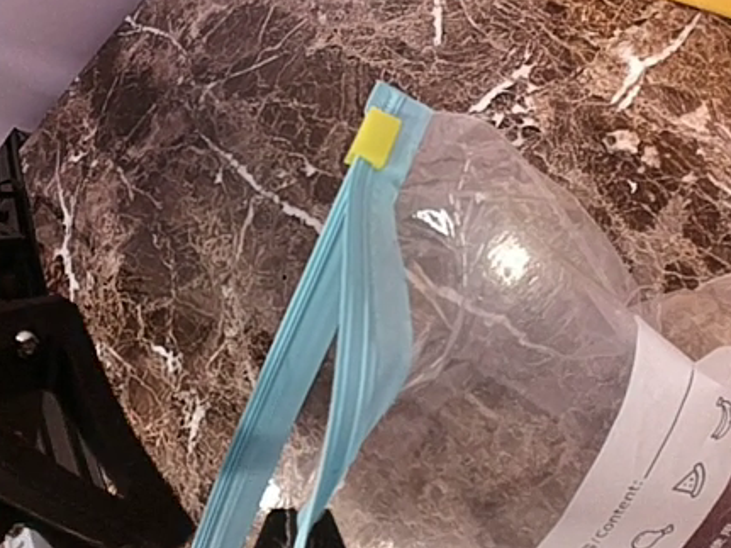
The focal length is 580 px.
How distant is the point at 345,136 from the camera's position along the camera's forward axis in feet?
1.038

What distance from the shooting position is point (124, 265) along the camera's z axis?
14.75 inches

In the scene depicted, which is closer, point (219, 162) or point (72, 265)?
point (219, 162)

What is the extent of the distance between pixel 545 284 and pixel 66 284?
1.147 ft

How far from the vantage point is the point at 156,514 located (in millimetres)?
110

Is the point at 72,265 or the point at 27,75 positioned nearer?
the point at 72,265

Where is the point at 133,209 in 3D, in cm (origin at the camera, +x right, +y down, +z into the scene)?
(-16.6, -4.5, 39.2)

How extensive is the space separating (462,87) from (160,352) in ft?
0.747

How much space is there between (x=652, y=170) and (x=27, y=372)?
23.9cm

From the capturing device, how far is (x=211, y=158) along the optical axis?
0.368 m

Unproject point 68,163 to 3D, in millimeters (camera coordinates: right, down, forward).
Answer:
(-268, -99, 472)

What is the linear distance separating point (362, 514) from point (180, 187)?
0.246 meters

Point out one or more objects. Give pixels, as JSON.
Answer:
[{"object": "white label", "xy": [653, 508]}, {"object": "zip strip", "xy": [348, 338]}]

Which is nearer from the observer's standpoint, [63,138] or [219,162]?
[219,162]

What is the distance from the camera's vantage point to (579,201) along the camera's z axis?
23.8 cm

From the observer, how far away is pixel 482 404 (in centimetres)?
22.3

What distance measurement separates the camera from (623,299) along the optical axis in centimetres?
21.3

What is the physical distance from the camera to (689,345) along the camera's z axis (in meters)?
0.194
